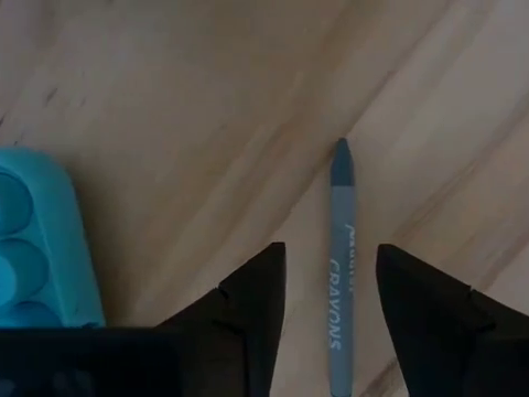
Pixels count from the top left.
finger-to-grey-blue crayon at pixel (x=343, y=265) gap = 0.3 inches.
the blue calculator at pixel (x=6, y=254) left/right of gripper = Left.
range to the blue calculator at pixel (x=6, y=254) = 3.7 inches.
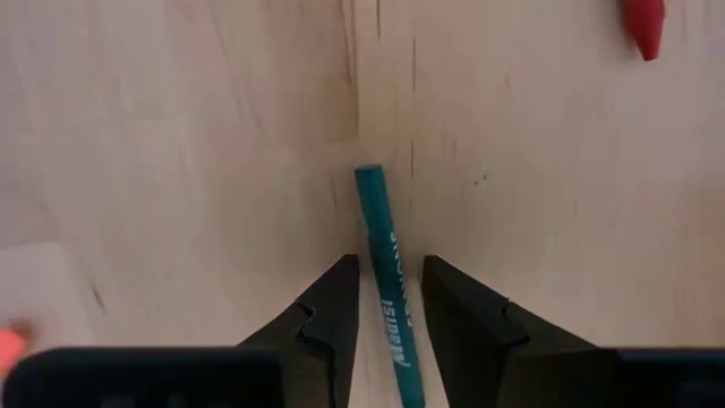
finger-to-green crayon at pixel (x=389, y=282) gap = 0.3 inches.
